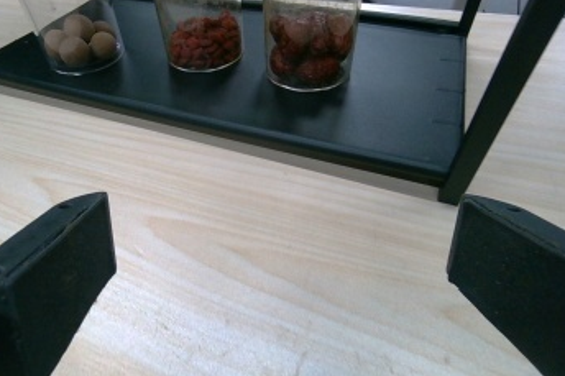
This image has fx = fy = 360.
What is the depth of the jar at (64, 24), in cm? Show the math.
Actual span ≈ 5.9 cm
Edge pixels: (36, 32), (112, 11)
Span in the image = sqrt((112 - 36)^2 + (32 - 11)^2) = 79 px
Distance = focal length * actual span / span in the image = 360 * 5.9 / 79 = 26.9 cm
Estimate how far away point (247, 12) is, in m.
0.36
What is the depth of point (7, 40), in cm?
37.3
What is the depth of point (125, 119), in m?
0.26
